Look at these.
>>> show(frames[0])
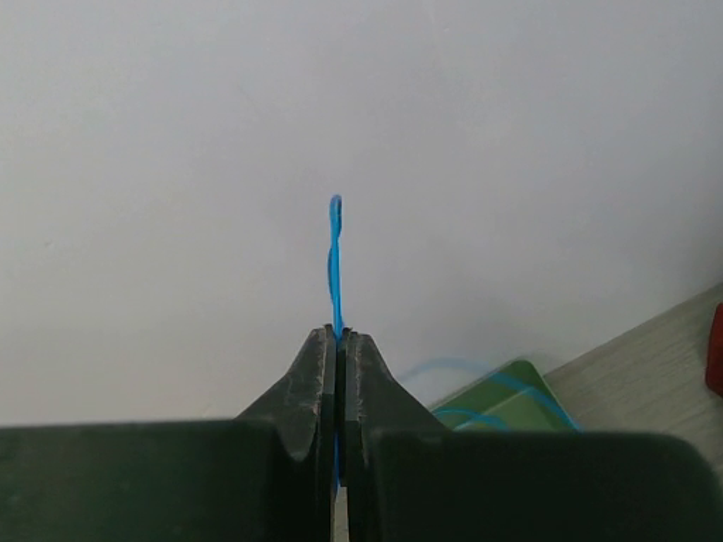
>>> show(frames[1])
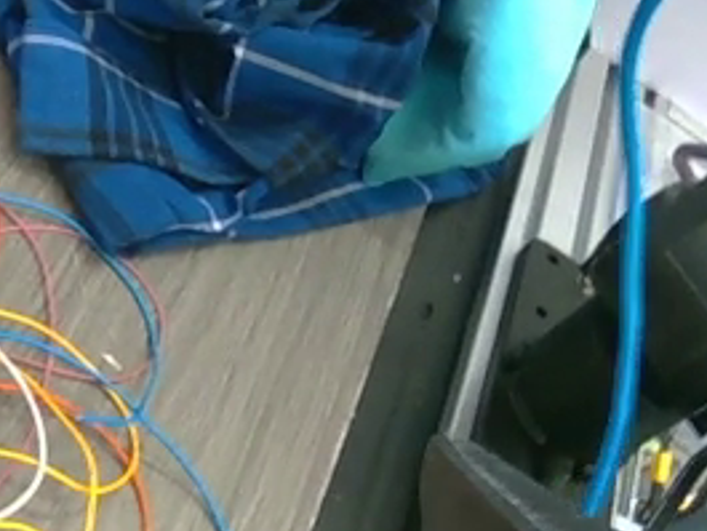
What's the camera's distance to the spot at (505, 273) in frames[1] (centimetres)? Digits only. 53.4
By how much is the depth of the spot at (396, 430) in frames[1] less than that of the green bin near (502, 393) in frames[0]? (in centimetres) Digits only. 9.5
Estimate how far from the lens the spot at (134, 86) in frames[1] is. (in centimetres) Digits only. 44.0
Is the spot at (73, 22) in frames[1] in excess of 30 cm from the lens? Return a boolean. true
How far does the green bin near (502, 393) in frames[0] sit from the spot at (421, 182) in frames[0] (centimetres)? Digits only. 28.4
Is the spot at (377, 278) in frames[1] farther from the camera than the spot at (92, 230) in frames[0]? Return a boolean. true
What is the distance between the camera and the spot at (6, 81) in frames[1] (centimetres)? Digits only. 43.5
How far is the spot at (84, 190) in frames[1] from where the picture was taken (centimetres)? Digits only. 40.8
